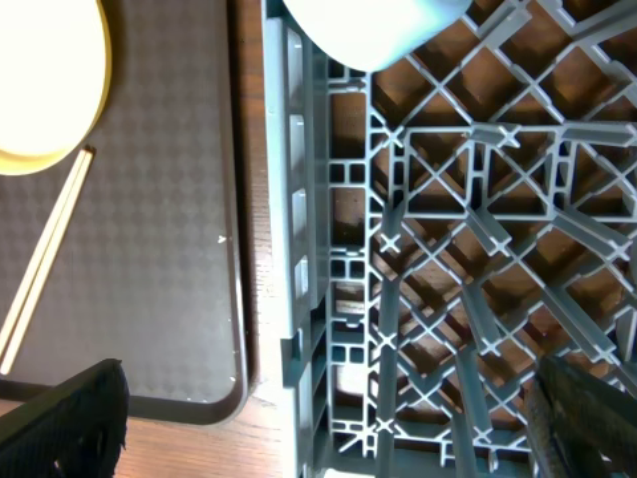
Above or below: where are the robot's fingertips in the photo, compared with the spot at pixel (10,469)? Above.
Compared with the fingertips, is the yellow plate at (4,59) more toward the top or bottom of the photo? Top.
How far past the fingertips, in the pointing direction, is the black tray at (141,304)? 9in.
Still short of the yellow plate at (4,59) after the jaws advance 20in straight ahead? No.
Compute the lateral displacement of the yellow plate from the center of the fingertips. 9in to the left.
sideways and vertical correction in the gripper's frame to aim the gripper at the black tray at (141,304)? 6in to the left, 5in down.
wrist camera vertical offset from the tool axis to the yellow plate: 2in up.
